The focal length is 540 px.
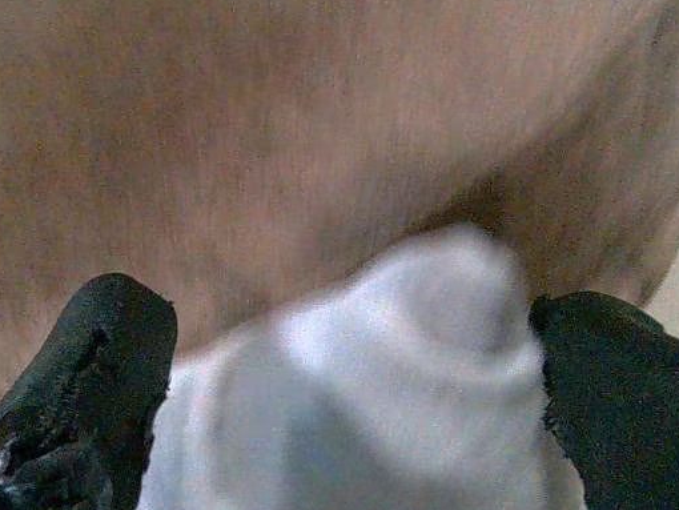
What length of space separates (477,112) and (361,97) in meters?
0.033

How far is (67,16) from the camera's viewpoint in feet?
0.663

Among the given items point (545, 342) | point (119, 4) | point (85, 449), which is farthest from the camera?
point (119, 4)

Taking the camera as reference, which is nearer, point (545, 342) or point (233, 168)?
point (545, 342)

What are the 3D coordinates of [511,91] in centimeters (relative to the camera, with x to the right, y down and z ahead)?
(4.9, -4.6, 15.6)

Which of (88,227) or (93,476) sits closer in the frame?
(93,476)

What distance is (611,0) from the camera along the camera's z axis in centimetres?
16.5

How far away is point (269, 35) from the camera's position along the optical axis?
0.531 ft

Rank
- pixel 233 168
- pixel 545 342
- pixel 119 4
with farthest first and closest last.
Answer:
1. pixel 119 4
2. pixel 233 168
3. pixel 545 342

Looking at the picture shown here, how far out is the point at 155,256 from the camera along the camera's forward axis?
0.515 ft

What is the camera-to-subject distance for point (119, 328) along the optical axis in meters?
0.076

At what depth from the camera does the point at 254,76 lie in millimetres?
156

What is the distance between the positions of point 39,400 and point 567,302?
85 mm

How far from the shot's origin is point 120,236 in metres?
0.156

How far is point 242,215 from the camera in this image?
0.150m

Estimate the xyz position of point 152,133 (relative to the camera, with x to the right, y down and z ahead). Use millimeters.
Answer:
(-56, -36, 158)

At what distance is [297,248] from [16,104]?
0.121 m

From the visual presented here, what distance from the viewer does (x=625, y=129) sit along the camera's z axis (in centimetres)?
19.2

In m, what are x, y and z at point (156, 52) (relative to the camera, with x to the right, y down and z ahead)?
(-0.059, -0.065, 0.172)

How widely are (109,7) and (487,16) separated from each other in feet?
0.436

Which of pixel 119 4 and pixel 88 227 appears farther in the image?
pixel 119 4

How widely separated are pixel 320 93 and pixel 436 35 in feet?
0.121

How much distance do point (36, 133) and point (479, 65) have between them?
0.142m
